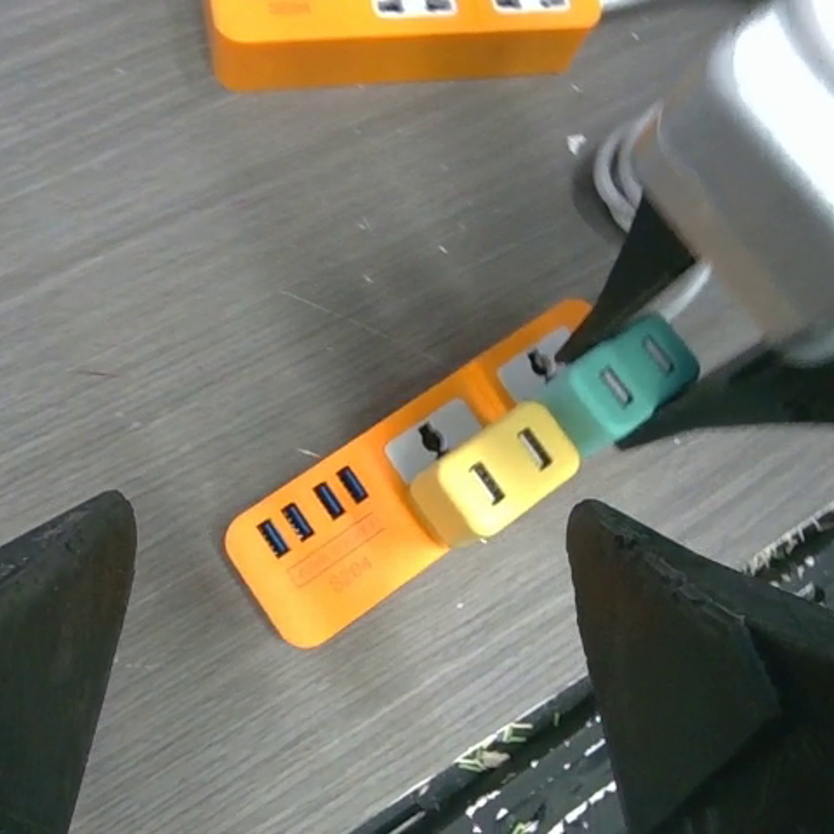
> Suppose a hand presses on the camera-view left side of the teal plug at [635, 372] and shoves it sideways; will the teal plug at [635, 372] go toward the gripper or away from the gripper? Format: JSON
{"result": "away from the gripper"}
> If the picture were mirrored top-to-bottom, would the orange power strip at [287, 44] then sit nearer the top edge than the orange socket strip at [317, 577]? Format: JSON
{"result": "no"}
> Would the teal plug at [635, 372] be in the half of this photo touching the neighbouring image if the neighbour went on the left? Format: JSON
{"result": "no"}
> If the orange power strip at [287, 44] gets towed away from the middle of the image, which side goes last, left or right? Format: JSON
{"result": "right"}
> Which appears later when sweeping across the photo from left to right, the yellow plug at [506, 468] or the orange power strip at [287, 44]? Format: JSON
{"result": "the yellow plug"}
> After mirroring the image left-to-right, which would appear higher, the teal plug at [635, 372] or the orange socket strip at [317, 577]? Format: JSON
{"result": "the teal plug"}
